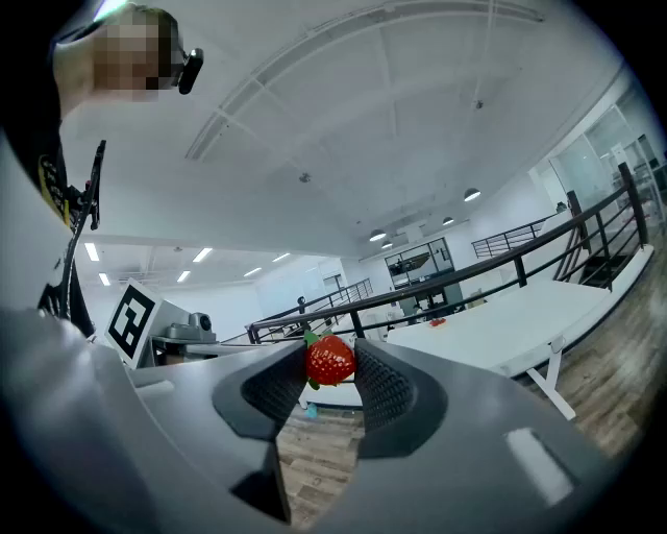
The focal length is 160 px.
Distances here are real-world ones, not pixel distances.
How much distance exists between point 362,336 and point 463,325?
2.714ft

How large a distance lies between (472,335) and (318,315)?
4.035 feet

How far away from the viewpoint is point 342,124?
7.218 ft

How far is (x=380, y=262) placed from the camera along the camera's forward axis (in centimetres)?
829.6

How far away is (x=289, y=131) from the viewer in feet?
6.66

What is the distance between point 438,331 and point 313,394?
4.888 ft

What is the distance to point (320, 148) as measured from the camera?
8.236 feet

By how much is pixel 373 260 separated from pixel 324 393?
7530mm

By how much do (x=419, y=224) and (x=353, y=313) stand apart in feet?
22.57

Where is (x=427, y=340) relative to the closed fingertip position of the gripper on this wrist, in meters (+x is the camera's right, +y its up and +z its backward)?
(0.544, -0.376, -0.649)

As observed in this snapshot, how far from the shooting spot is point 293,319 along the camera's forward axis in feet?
5.29

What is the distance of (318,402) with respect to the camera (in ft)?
4.48

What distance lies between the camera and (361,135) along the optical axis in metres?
2.50

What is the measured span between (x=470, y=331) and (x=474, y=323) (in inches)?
3.29

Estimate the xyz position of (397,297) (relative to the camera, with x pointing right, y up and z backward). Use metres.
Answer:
(0.517, -0.265, -1.179)

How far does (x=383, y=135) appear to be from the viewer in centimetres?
262.4

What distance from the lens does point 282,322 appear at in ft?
5.50

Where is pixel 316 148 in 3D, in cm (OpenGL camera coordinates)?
(-29.1, 210.9, -248.5)

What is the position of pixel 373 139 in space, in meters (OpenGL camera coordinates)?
(0.846, 2.562, -2.670)
